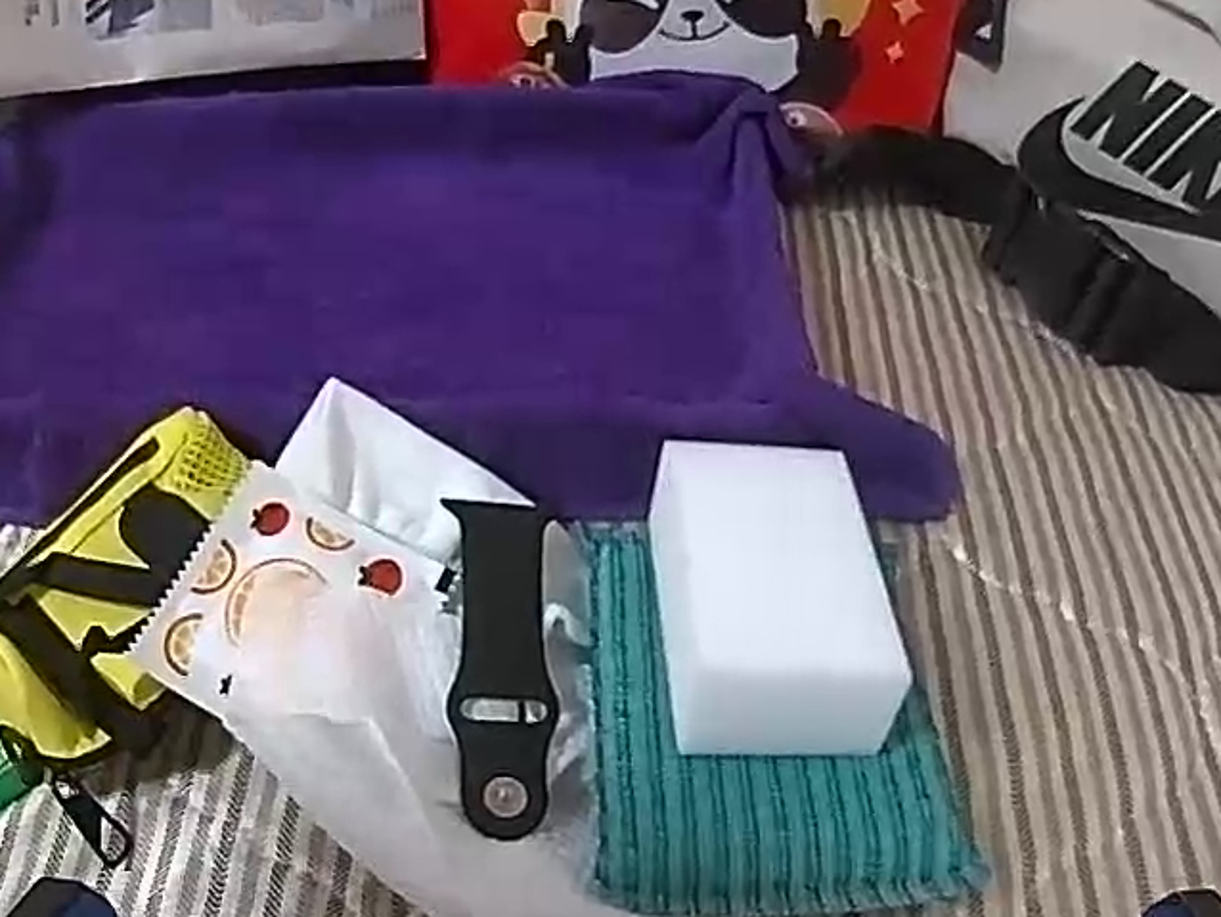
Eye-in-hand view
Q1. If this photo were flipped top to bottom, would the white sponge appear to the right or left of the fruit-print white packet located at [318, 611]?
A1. right

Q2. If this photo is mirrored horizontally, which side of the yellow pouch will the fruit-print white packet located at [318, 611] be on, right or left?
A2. left

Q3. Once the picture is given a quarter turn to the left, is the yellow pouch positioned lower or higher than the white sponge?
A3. lower

